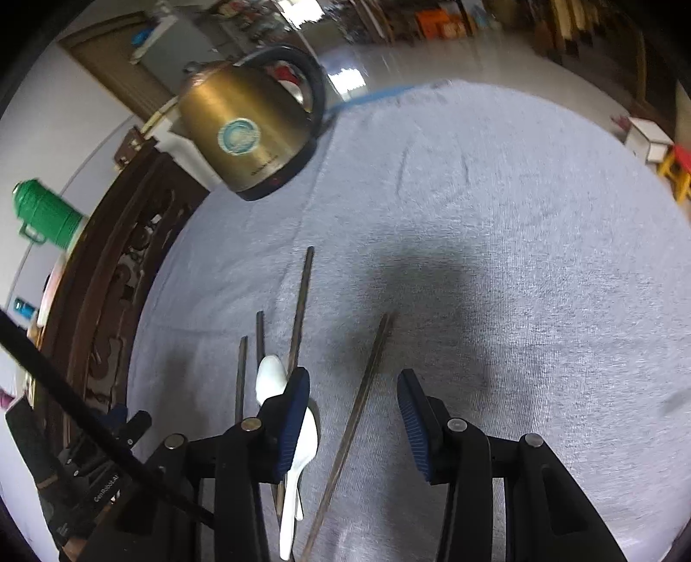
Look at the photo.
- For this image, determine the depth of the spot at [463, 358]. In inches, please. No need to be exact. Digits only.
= 6
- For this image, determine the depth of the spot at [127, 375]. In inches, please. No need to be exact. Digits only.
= 15
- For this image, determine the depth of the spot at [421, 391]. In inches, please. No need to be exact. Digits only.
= 4
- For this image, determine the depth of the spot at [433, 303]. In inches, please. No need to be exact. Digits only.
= 7
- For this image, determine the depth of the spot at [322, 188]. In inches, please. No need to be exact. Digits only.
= 12
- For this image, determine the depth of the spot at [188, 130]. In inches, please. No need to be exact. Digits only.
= 10
